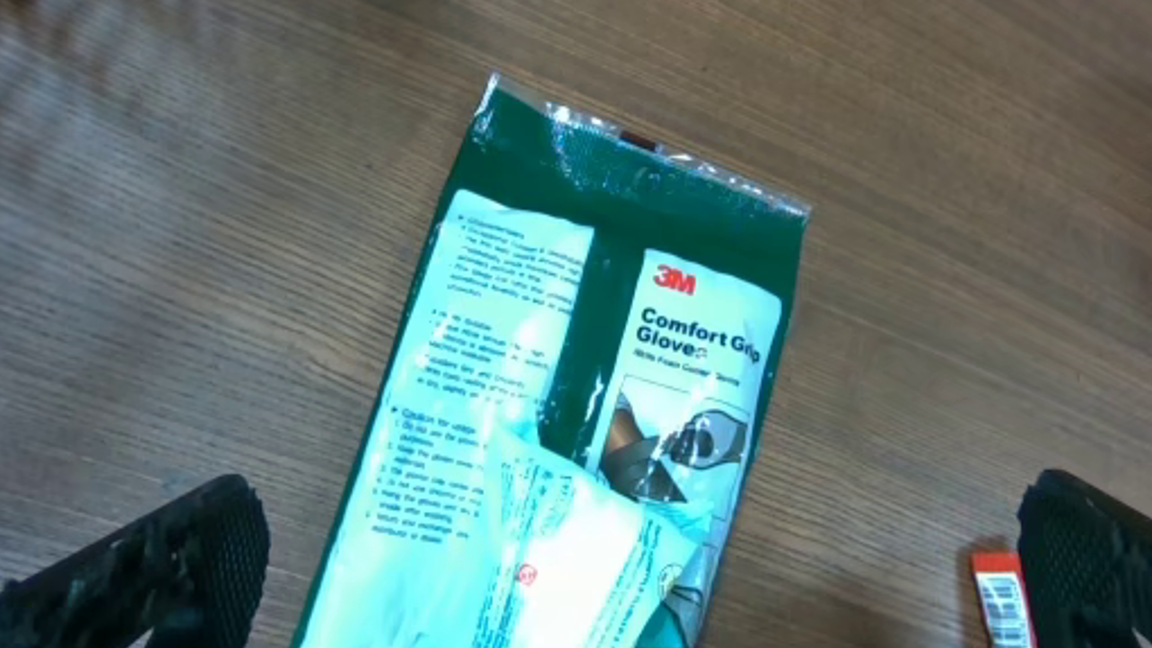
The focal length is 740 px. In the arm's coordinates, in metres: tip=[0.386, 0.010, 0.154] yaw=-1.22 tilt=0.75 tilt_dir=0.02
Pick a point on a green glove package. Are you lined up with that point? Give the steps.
Green glove package: at (559, 448)
Spot straight below the gripper: (512, 471)
Gap right in the image ≈ 0.014 m
Gap up in the image ≈ 0.007 m
Image right, in the arm's axes = (cos(yaw), sin(yaw)) = (cos(-1.22), sin(-1.22)) = (0.344, -0.939)
Image up, in the arm's axes = (-sin(yaw), cos(yaw)) = (0.939, 0.344)
Move = gap right * image right + gap up * image up = 0.014 * (0.344, -0.939) + 0.007 * (0.939, 0.344) = (0.011, -0.011) m
New position = tip + move = (0.386, 0.010) + (0.011, -0.011) = (0.397, -0.001) m
Distance to move = sqrt(0.011^2 + (-0.011)^2) = 0.016 m
Lined up (within 0.02 m)? 0.016 < 0.02, so yes
